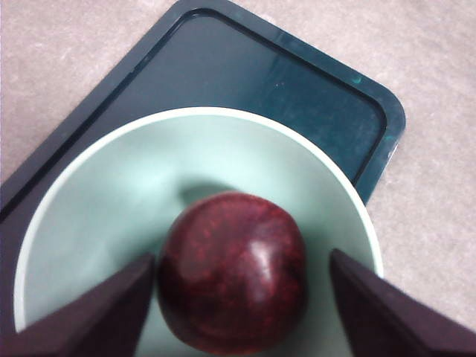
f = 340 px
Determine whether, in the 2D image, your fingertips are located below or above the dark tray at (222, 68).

In the 2D image, the fingertips are below the dark tray at (222, 68).

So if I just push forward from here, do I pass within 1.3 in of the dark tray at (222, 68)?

No

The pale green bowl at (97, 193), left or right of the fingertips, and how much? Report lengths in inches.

Probably 2.4 in to the left.

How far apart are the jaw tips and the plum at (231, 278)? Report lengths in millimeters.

18 mm, roughly.

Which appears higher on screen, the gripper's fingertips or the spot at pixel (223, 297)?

In the picture, the gripper's fingertips appear higher than the spot at pixel (223, 297).

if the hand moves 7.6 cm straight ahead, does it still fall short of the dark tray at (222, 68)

Yes

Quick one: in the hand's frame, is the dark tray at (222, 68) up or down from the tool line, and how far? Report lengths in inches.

You'd move 2.4 in up.

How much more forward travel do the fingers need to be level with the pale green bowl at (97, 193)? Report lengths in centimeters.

It's 2.5 cm.

